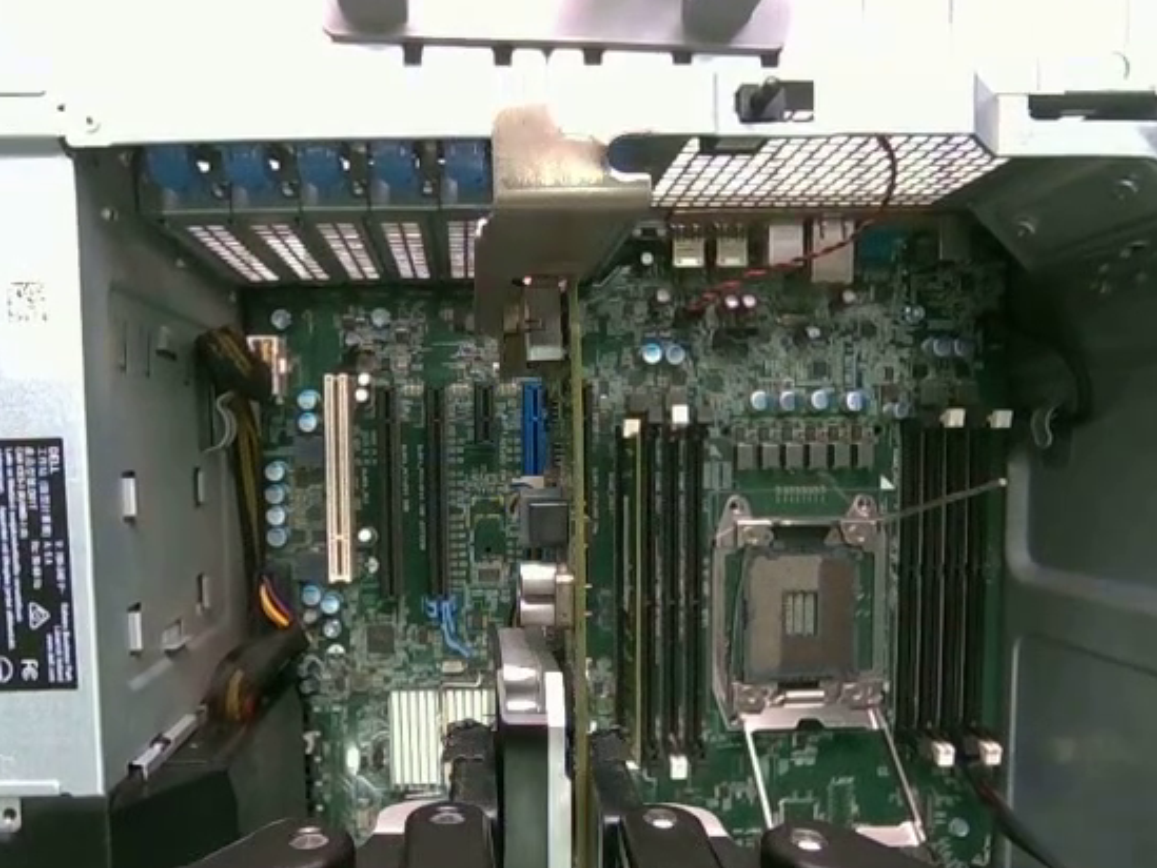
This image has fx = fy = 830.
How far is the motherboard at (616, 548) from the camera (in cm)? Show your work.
Actual size ~ 31.9 cm
Opposite edges: (268, 548), (999, 548)
Size in the image = 999 - 268 = 731 px
Depth = focal length * actual size / size in the image = 830 * 31.9 / 731 = 36.2 cm
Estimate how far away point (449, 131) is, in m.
0.201
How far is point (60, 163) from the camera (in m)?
0.203
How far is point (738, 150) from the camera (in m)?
0.222
